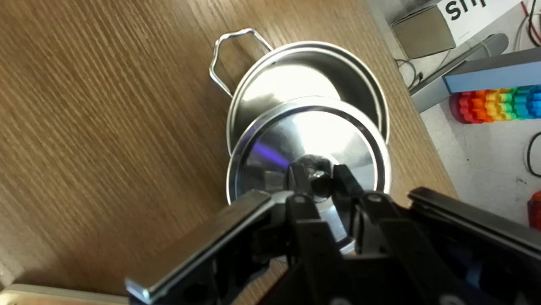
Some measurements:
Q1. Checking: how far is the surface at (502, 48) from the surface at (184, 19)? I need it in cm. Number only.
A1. 136.5

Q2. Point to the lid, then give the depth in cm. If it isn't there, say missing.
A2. (274, 145), 17.9 centimetres

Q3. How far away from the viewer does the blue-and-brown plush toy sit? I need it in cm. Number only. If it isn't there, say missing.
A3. missing

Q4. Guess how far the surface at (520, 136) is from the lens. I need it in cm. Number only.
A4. 127.7

